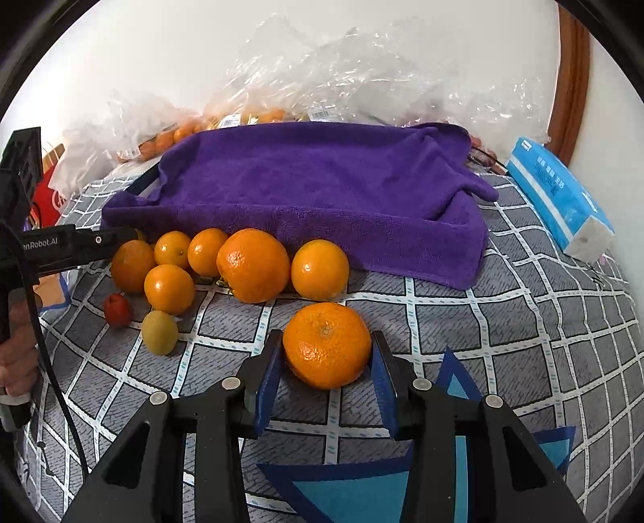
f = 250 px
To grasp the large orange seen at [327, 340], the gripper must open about 0.037 m.
